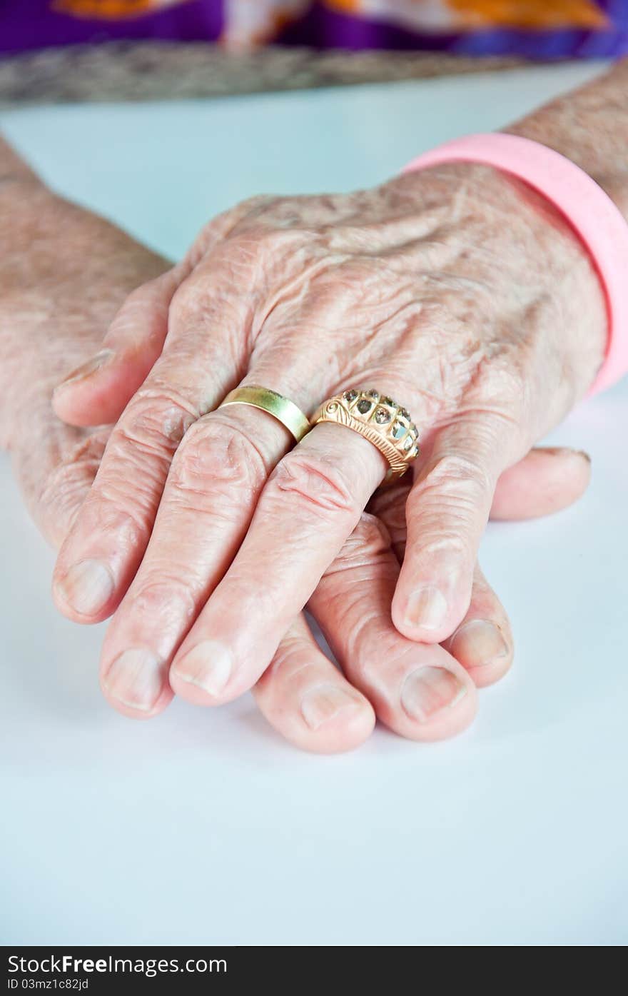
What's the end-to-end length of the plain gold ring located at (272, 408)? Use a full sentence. In real life, the plain gold ring located at (272, 408) is about 20 mm long.
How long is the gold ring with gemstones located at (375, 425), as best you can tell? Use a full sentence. The maximum extent of the gold ring with gemstones located at (375, 425) is roughly 24 mm.
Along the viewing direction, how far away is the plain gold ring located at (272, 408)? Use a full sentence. The z-distance from the camera to the plain gold ring located at (272, 408) is 372 mm.
